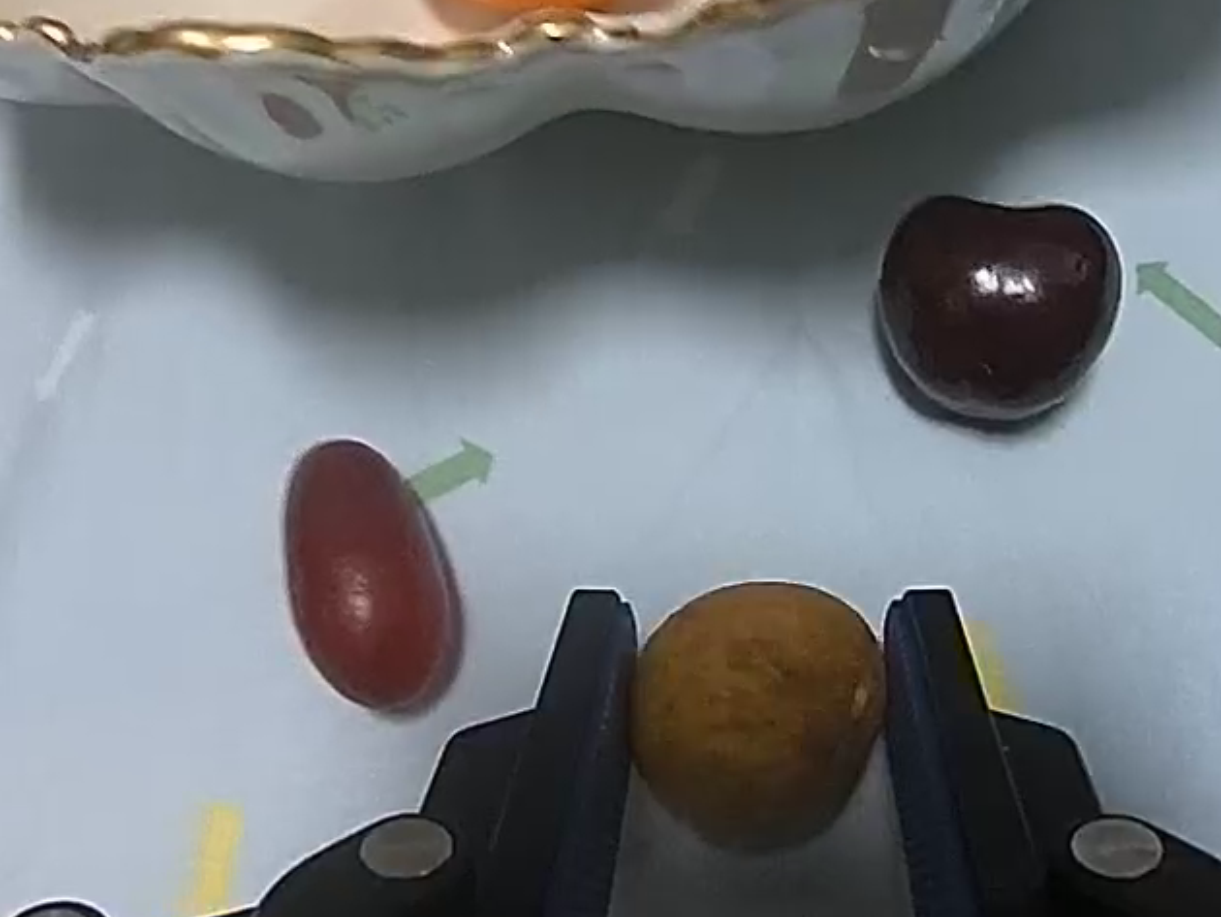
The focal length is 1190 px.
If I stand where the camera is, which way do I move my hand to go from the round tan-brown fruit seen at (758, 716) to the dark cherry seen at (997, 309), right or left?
right

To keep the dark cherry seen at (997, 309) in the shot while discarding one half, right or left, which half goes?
left

